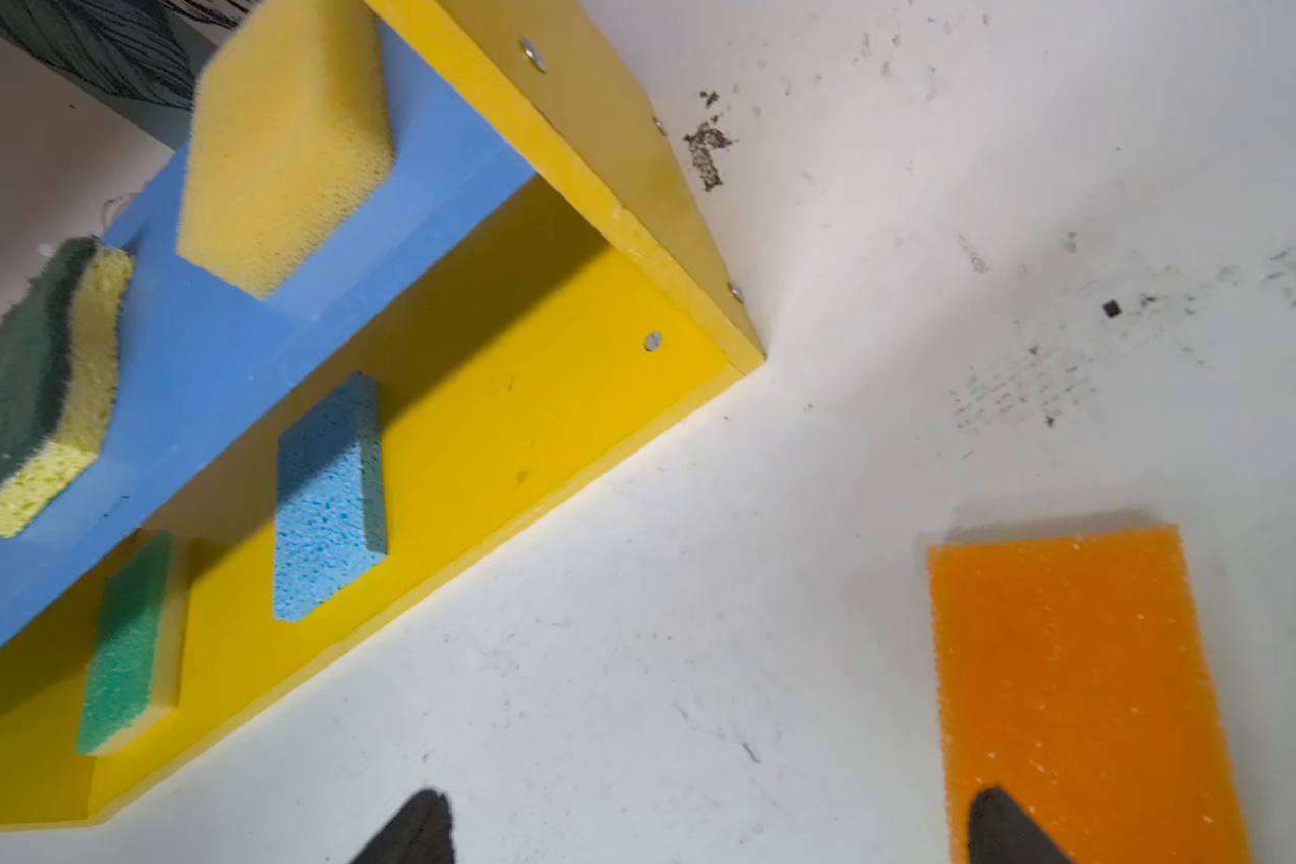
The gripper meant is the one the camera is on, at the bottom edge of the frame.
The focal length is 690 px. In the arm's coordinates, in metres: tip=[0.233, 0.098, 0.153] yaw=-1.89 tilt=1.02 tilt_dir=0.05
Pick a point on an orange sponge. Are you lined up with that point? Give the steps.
Orange sponge: pixel (1072, 676)
Where the gripper would land if lowered straight down: (957, 809)
Offset right in the picture ≈ 0.039 m
Offset up in the picture ≈ 0.031 m
Picture right, in the arm's axes = (cos(yaw), sin(yaw)) = (cos(-1.89), sin(-1.89)) = (-0.314, -0.949)
Picture up, in the arm's axes = (-sin(yaw), cos(yaw)) = (0.949, -0.314)
Move = offset right · picture right + offset up · picture up = 0.039 · (-0.314, -0.949) + 0.031 · (0.949, -0.314) = (0.017, -0.047) m
New position = tip + move = (0.233, 0.098) + (0.017, -0.047) = (0.250, 0.051) m
Distance to move = √(0.017² + (-0.047)²) = 0.050 m
Lined up (within 0.02 m)? 0.050 ≥ 0.02, so no
